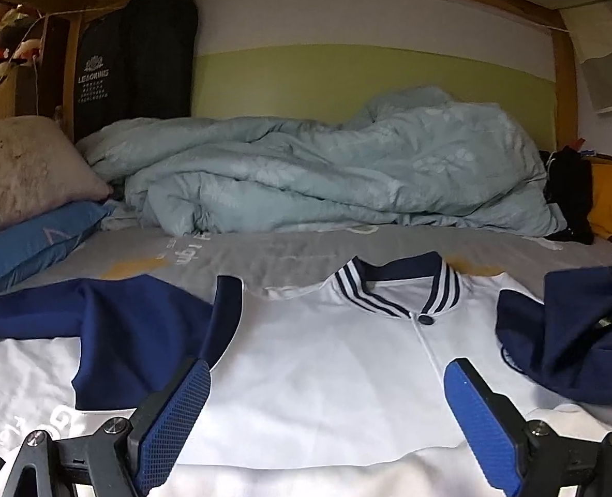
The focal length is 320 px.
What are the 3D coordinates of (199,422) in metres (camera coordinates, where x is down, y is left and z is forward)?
(0.124, 0.079, 0.197)

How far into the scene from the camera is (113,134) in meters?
0.755

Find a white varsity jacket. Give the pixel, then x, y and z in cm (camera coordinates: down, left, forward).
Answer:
(326,382), at (11.0, -1.6, 24.5)

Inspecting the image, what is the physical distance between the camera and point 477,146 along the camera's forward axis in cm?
63.5

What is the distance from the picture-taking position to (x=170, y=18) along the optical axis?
2.600 feet

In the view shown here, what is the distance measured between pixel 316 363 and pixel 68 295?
1.216ft

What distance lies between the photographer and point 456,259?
511 mm

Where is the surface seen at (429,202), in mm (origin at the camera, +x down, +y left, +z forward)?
(-102, -266, 650)

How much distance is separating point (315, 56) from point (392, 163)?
512mm

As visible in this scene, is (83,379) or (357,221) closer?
(83,379)

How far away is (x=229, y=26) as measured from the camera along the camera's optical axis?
34.50 inches

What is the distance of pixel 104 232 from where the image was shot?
73.2cm

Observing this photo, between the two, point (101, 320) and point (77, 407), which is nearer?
point (77, 407)

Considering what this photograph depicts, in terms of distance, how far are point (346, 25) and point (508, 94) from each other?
64.6cm

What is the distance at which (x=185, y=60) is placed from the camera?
2.892 feet

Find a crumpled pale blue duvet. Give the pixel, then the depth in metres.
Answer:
(326, 174), 0.656 metres

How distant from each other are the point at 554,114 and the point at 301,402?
1.417m

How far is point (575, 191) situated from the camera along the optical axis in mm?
693

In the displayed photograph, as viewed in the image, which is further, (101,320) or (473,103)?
(473,103)
